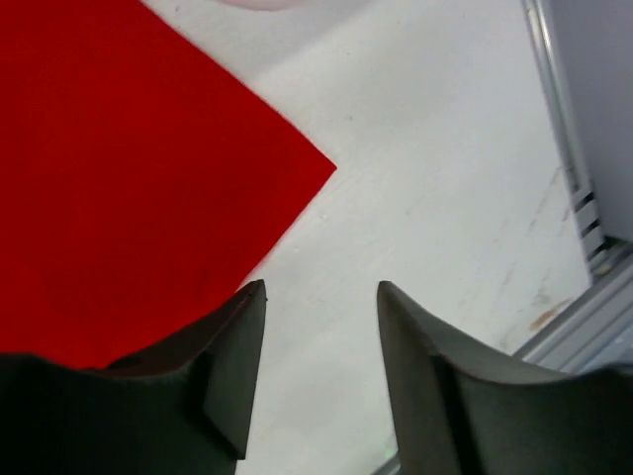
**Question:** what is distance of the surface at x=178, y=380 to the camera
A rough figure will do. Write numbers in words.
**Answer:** Six centimetres.

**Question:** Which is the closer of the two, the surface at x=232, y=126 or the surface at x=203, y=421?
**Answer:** The surface at x=203, y=421.

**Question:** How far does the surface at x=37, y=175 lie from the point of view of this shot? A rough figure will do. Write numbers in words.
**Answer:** Seventeen centimetres.

